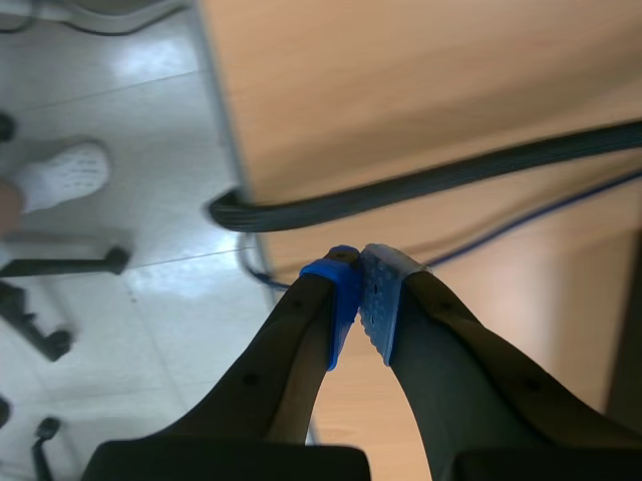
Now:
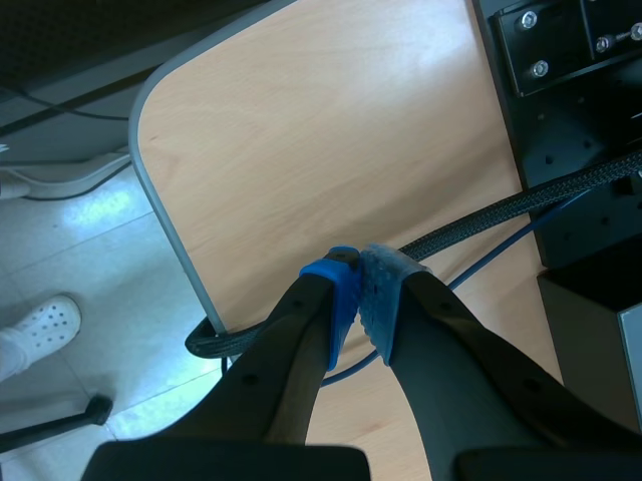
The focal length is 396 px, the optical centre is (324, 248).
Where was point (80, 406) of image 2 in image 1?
[100, 252]
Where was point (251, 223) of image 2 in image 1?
[311, 77]
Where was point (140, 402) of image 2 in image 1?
[156, 263]
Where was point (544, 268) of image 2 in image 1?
out of view
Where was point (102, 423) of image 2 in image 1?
[118, 273]
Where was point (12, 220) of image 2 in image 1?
[50, 48]
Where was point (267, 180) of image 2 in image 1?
[344, 22]
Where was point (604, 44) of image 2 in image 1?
out of view
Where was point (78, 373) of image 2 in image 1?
[102, 222]
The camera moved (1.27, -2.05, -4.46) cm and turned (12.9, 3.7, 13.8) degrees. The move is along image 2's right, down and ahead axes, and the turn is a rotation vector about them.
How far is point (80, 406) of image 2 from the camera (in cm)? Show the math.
In image 1: (100, 252)
Lens distortion: small
Corrected for the turn = (100, 252) rotated by (-12.9, -3.7, -13.8) degrees = (73, 406)
Parallax in x = 73 - 80 = -7 px, too small to triangulate
Estimated depth ≈ 107.2 cm
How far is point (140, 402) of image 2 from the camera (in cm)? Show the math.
In image 1: (156, 263)
Lens distortion: small
Corrected for the turn = (156, 263) rotated by (-12.9, -3.7, -13.8) degrees = (137, 403)
Parallax in x = 137 - 140 = -3 px, too small to triangulate
Estimated depth ≈ 108.8 cm
